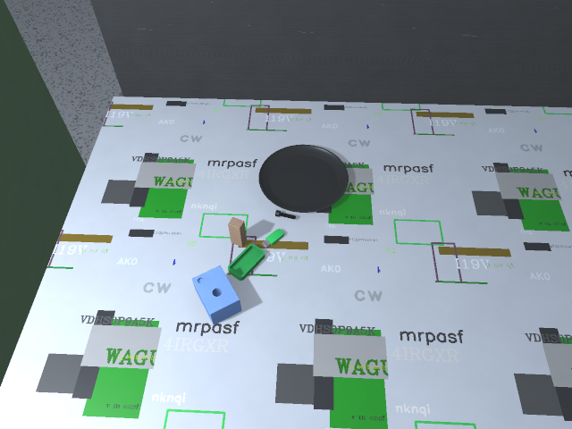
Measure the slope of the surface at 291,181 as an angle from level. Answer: 0°
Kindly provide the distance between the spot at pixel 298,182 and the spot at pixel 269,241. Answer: 15.3 centimetres
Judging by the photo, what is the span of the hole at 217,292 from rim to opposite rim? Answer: 1.5 centimetres
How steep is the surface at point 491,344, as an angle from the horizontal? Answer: 0°
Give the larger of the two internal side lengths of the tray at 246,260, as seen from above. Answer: 6.1 centimetres
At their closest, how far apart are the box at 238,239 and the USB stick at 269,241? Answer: 3.0 centimetres
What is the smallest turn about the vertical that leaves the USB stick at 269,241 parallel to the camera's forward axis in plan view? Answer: 47°
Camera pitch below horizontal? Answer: 53°
